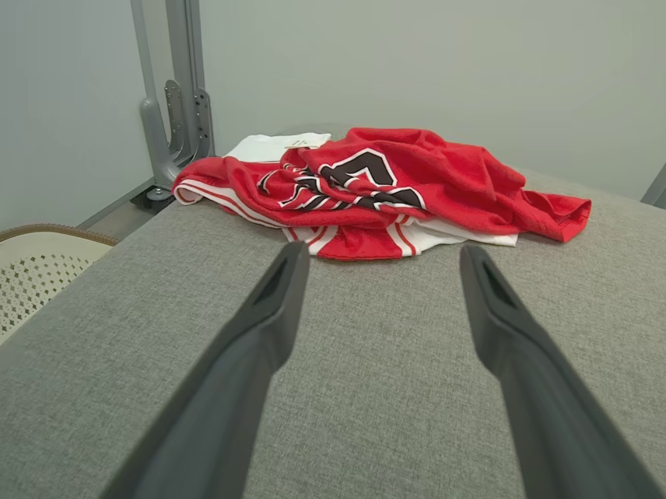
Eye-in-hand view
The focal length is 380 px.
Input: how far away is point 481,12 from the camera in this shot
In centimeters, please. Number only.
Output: 51.8
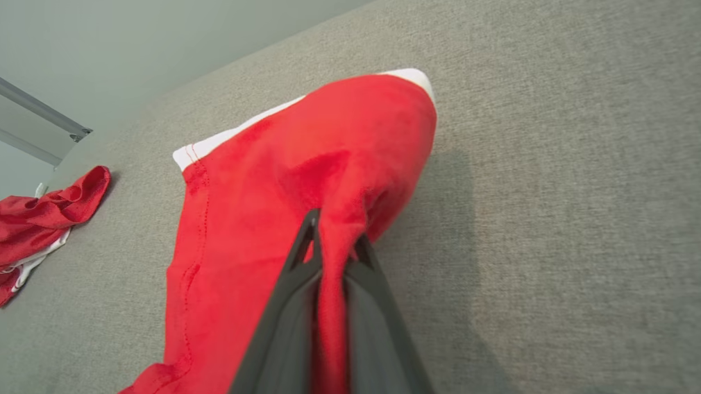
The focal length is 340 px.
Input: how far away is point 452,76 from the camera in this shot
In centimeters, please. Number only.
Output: 20.5
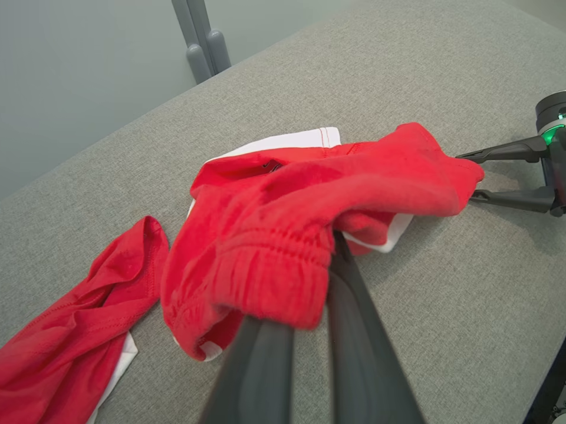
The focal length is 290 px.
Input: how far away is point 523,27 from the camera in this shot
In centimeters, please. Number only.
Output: 38.6
